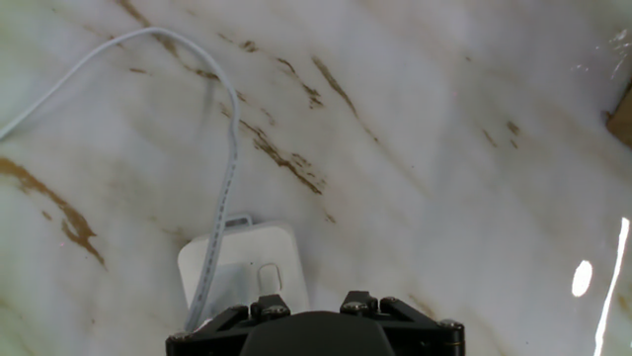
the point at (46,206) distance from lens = 31.3 centimeters
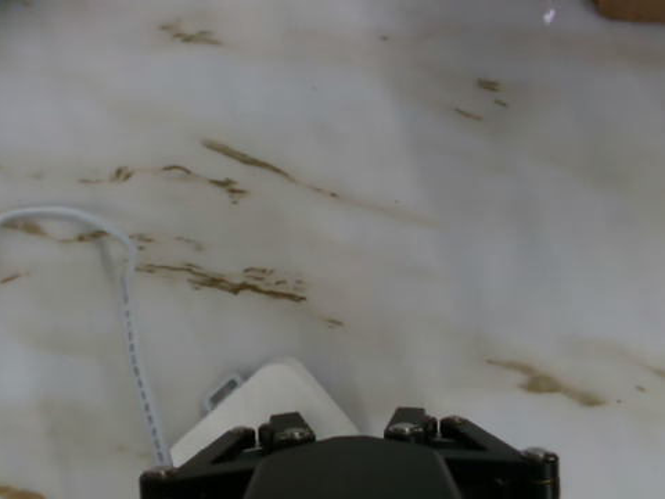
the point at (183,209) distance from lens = 31.7 centimeters
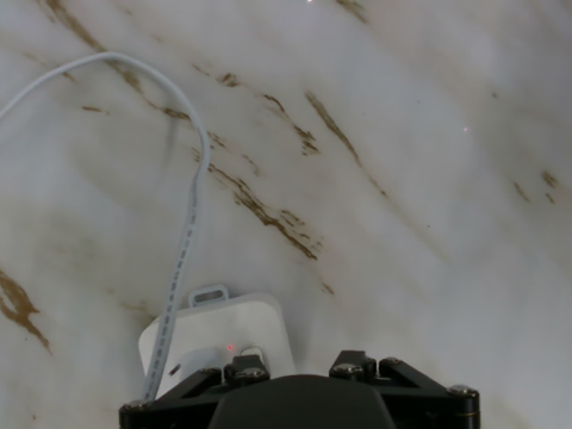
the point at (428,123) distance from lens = 29.9 centimeters
